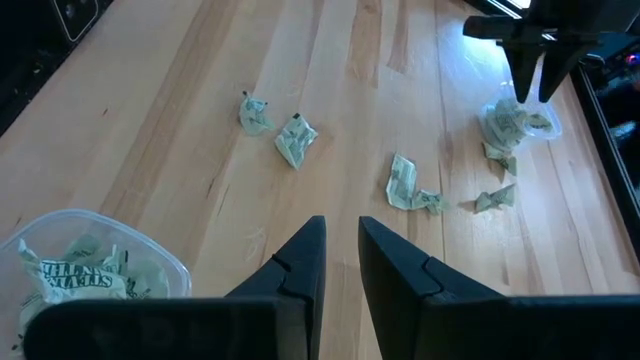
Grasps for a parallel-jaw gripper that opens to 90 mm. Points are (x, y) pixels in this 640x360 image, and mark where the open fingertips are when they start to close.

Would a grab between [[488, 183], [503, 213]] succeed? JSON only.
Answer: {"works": true}

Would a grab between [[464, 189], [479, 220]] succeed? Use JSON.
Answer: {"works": false, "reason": "misses"}

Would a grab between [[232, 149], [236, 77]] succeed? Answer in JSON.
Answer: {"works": false, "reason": "slips"}

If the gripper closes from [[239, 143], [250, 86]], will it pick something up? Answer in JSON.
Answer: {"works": true}

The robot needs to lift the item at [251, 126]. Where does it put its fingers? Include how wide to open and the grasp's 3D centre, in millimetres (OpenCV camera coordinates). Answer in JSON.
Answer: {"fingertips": [[241, 92], [265, 139]], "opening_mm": 51, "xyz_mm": [-59, -56, 294]}

